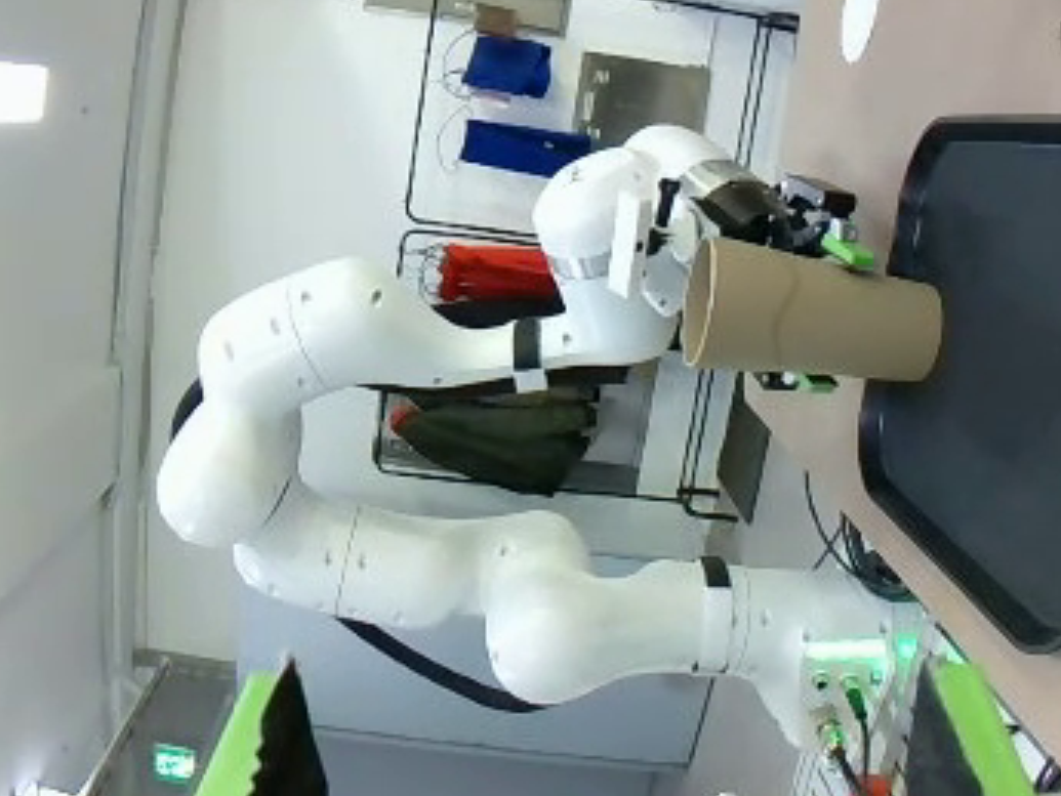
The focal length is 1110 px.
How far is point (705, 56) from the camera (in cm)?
423.6
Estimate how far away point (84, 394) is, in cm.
394.7
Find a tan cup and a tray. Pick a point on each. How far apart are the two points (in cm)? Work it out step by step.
Tan cup: at (767, 308), depth ≈ 66.9 cm
Tray: at (1047, 225), depth ≈ 56.7 cm
Gap in the image plane ≈ 14.7 cm
Depth gap = 66.9 − 56.7 = 10.2 cm
Distance = √(gap in the image plane² + depth gap²) = √(14.7² + 10.2²) = 17.9 cm
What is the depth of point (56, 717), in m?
4.065
